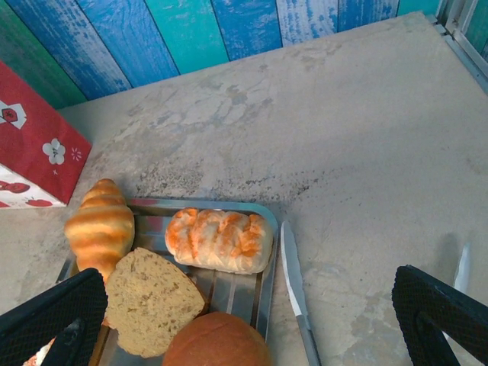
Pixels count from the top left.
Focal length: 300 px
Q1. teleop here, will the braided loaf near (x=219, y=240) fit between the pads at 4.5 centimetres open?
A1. Nope.

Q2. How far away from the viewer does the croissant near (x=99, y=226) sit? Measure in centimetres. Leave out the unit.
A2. 33.4

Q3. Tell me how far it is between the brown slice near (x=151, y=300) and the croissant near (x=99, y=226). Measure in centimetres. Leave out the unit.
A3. 10.3

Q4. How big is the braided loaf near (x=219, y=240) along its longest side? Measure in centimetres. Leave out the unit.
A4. 11.4

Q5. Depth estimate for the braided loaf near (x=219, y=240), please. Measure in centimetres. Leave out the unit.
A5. 28.5

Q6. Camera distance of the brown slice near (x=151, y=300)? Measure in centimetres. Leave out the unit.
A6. 30.1

